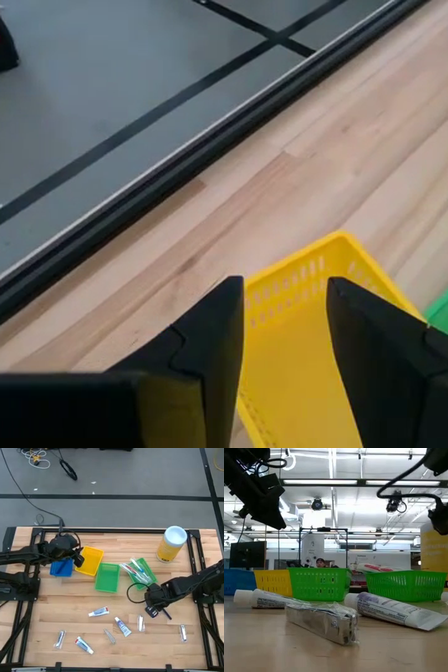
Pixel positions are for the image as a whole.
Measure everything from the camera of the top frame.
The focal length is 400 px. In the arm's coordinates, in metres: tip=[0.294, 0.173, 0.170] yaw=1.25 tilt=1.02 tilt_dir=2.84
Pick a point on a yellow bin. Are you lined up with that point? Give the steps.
Yellow bin: pixel (310, 299)
Spot straight below the gripper: (281, 435)
Offset right in the picture ≈ 0.025 m
Offset up in the picture ≈ 0.084 m
Picture right, in the arm's axes = (cos(yaw), sin(yaw)) = (cos(1.25), sin(1.25)) = (0.315, 0.949)
Picture up, in the arm's axes = (-sin(yaw), cos(yaw)) = (-0.949, 0.315)
Move = offset right × picture right + offset up × picture up = 0.025 × (0.315, 0.949) + 0.084 × (-0.949, 0.315) = (-0.072, 0.050) m
Target = tip + move = (0.294, 0.173) + (-0.072, 0.050) = (0.222, 0.223) m
Length of the move = √((-0.072)² + 0.050²) = 0.088 m
Lined up (within 0.02 m)? 0.088 ≥ 0.02, so no
